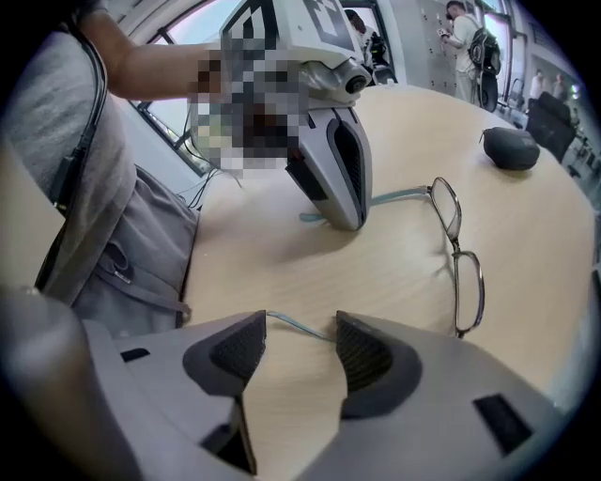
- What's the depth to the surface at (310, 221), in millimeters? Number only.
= 175
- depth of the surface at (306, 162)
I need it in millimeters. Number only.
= 93
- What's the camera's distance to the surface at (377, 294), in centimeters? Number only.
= 10.7
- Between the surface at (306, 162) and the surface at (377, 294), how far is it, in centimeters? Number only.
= 11.8
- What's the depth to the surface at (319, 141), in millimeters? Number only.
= 89
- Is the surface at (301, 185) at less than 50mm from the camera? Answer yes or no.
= No
